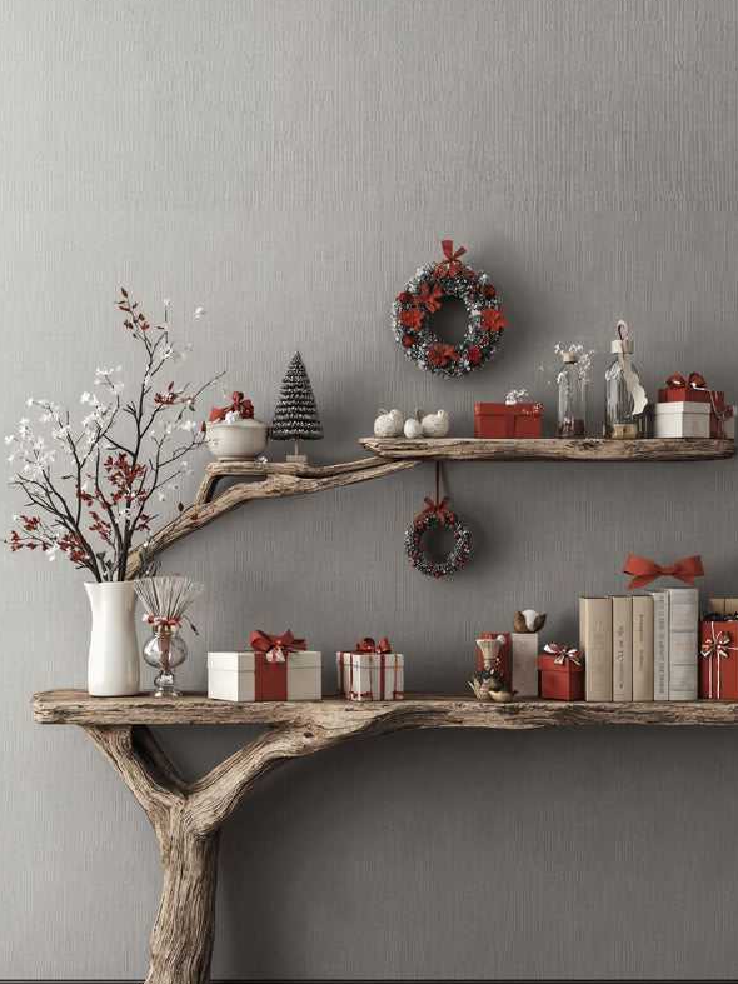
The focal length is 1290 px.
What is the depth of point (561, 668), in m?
3.135
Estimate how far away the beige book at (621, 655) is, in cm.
310.4
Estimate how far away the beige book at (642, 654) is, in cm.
310.0
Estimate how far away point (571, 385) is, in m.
3.236
